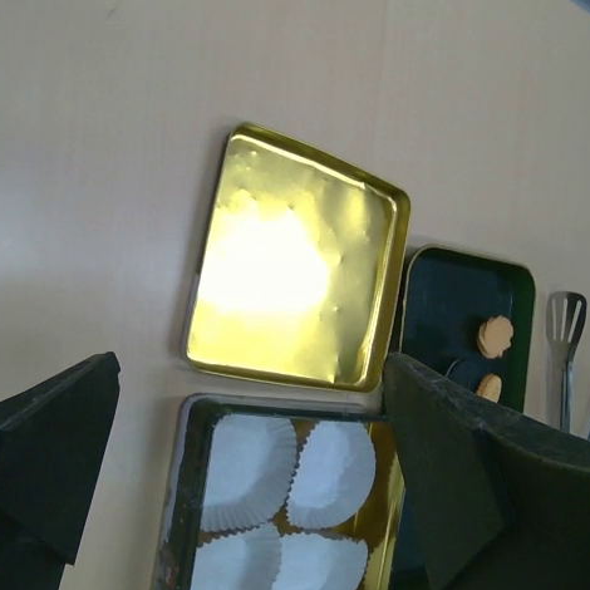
1. Which way should the camera pan to bring the tan cookie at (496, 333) to the centre of the view, left or right?
Right
2. With a gradient filter shading the upper part of the frame, which of the tan cookie or the paper cup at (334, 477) receives heavier shading?
The tan cookie
3. To set a cup at the far left of the pair in the image, next to which object should it go, the tan cookie or the paper cup?
The paper cup
